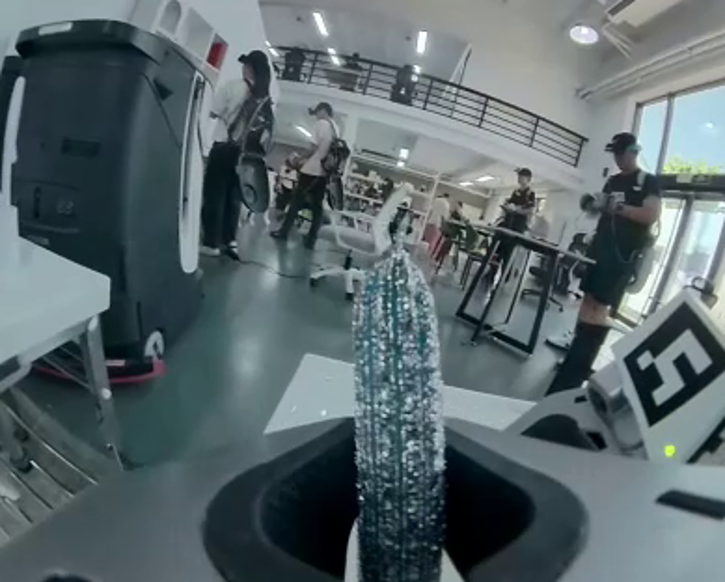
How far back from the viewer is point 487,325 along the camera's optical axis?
2.126 metres

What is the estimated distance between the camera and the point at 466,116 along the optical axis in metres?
4.693

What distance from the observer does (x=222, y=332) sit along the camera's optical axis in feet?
4.192

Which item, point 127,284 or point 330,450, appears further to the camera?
point 127,284

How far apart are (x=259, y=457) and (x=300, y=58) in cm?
696.6

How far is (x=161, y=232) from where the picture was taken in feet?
2.696

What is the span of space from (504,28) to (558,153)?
2.726 metres

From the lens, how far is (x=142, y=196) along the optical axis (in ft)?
2.235

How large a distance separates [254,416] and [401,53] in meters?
6.339

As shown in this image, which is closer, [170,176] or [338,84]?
[170,176]

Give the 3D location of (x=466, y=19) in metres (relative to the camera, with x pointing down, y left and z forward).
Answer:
(-5.166, -1.906, 3.706)

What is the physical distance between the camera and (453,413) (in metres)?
0.356

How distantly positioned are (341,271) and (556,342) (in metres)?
1.987

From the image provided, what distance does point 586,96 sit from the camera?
3739mm

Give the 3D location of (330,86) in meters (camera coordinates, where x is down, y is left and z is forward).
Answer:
(-4.244, 0.727, 4.971)

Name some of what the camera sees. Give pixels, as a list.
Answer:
- silver scourer [397,433]

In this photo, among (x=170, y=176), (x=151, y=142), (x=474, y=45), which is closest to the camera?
(x=151, y=142)

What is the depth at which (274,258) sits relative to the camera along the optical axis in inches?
99.21
